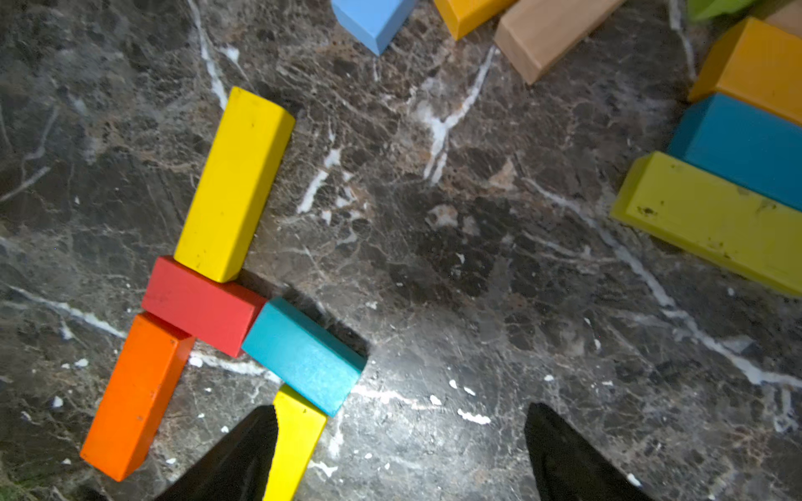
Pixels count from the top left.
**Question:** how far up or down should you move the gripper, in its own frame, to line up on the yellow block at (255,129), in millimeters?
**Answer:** The up/down offset of the yellow block at (255,129) from the tool axis, in the end effector's frame, is 78 mm up.

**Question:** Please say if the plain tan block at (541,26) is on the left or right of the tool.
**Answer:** Measured against the claw, the plain tan block at (541,26) lies right.

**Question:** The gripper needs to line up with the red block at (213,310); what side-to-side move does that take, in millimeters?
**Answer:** The arm's lateral step to align the jaws with the red block at (213,310) is 98 mm left.

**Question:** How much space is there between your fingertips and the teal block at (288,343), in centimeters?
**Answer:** Measured from the fingertips, the teal block at (288,343) is 7.6 cm away.

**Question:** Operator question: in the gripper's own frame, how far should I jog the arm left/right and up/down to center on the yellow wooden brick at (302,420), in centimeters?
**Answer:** To line the gripper up with the yellow wooden brick at (302,420) in its own frame, it should move 5.0 cm left and 4.9 cm down.

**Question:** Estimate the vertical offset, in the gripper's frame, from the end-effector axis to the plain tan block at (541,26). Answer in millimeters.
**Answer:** The up/down offset of the plain tan block at (541,26) from the tool axis, in the end effector's frame, is 118 mm up.

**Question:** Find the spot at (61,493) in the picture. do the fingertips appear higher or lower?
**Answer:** In the picture, the fingertips appear higher than the spot at (61,493).

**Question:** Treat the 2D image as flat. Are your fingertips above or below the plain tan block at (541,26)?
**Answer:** The fingertips appear below the plain tan block at (541,26) in the 2D image.

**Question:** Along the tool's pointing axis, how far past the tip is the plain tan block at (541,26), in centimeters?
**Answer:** Depth-wise, along the approach, the plain tan block at (541,26) lies in front of the fingers by 9.5 cm.

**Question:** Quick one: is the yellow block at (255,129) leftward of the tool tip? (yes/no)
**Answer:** yes

